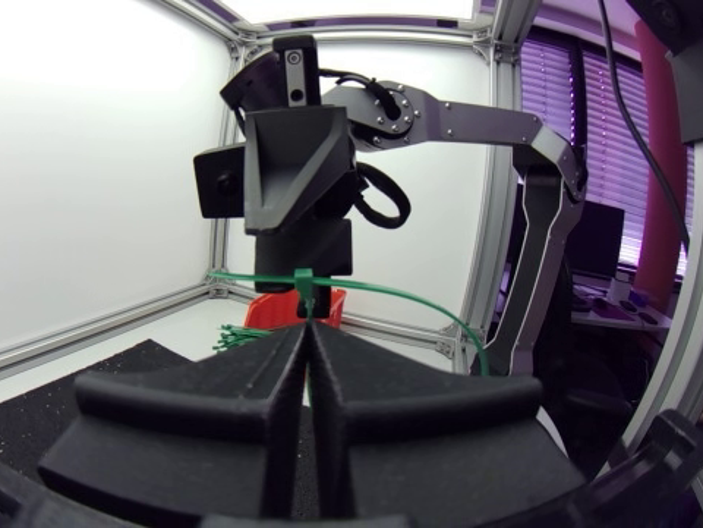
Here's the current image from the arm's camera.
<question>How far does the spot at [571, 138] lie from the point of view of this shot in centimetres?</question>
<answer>205.3</answer>
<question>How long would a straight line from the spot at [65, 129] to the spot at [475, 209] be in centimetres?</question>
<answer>89.1</answer>
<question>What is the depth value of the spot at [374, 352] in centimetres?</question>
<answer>7.4</answer>
